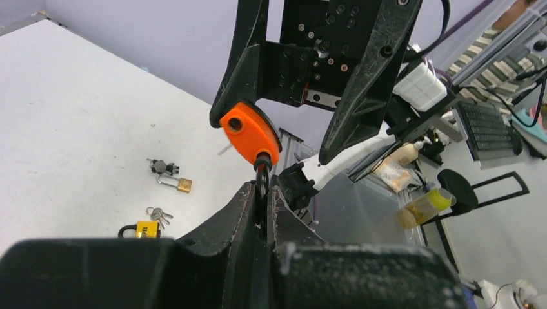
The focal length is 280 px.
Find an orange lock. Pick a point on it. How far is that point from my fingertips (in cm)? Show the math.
Where the fingertips would meet: pixel (262, 189), depth ≈ 14.9 cm
Orange lock: pixel (251, 134), depth ≈ 16.4 cm
Forward = object depth - fingertip depth = 16.4 - 14.9 = 1.5 cm
Right of the fingertips ≈ -0.7 cm
Down from the fingertips ≈ -3.0 cm
Straight-line distance = √(forward² + right² + down²) = √(1.5² + (-0.7)² + (-3.0)²) = 3.4 cm
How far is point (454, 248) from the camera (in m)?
2.354
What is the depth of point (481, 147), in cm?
64.1
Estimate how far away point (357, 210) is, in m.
0.862
